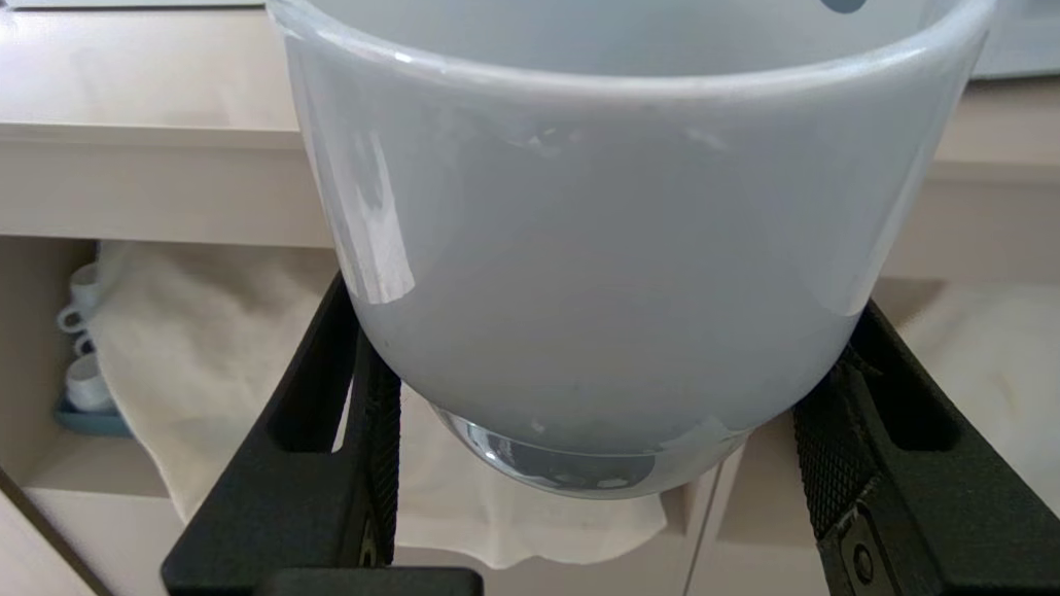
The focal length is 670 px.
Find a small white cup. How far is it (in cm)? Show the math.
Position in the image: (84, 384)
Opposite edges: (75, 361), (95, 412)
Size in the image = sqrt((95 - 75)^2 + (412 - 361)^2) = 55 px
Physical size: about 6.8 cm
Distance from the camera = focal length * physical size / size in the image = 670 * 6.8 / 55 = 82.8 cm
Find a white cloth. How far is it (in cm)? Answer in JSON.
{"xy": [208, 307], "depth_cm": 77.3}
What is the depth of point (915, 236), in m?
0.456
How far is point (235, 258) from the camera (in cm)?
79.6
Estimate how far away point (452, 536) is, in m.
0.750
